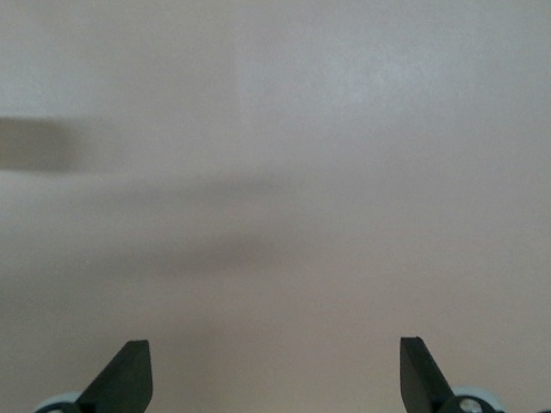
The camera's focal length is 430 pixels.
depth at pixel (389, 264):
62.9 cm
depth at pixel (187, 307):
66.5 cm
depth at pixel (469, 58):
55.9 cm
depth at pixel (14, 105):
61.4 cm
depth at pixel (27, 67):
60.1 cm
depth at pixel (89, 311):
67.7 cm
